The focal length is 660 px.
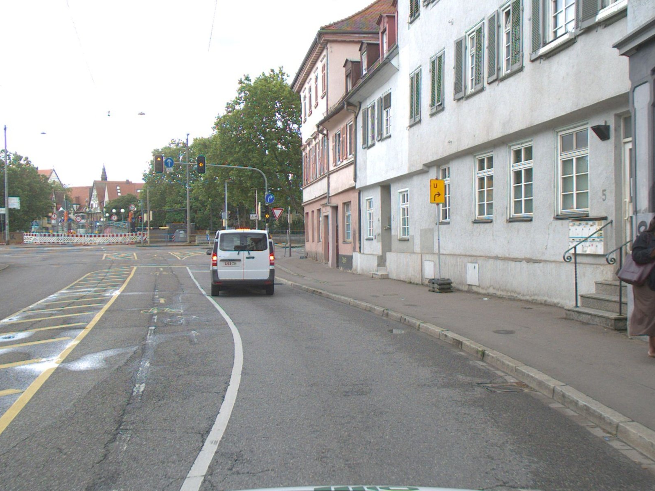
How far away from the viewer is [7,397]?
6813 millimetres

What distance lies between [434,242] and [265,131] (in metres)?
48.2

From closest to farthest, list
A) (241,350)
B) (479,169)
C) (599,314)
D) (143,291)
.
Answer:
1. (241,350)
2. (599,314)
3. (479,169)
4. (143,291)

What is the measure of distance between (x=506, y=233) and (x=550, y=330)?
563 centimetres

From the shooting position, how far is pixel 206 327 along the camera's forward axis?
1221 centimetres

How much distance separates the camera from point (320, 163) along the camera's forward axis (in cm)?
3697

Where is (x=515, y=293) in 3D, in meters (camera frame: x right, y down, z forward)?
(4.25, 1.04, 14.94)

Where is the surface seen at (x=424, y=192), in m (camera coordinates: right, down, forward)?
(3.08, -1.61, 21.01)

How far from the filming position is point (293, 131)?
67.7m

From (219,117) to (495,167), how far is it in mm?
52269

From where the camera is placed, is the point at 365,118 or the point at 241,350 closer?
the point at 241,350

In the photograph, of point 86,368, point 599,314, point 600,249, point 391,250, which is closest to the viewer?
point 86,368

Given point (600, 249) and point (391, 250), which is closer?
point (600, 249)

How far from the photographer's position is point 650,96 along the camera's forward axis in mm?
8678

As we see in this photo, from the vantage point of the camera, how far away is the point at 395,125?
911 inches

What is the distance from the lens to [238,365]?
27.4ft

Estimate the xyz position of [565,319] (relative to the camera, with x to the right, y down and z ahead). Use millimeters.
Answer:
(4065, 1203, 11293)

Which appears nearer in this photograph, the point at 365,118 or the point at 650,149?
the point at 650,149

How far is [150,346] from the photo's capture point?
10.0 m

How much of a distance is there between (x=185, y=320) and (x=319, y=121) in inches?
980

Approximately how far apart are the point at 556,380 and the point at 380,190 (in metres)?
19.4

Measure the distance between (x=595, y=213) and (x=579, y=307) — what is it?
6.00ft

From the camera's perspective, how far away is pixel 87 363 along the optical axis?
8.67 m
